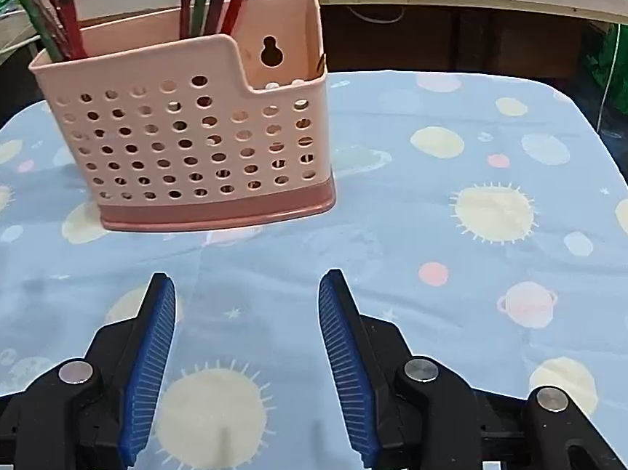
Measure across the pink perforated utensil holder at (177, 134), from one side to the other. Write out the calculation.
Real span ≈ 16.0 cm
Edge pixels: (170, 9), (204, 229)
Span in the image = √((204 − 170)² + (229 − 9)²) = 223 px
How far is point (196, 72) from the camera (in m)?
0.254
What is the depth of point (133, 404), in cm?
7.3
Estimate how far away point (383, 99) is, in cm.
42.9
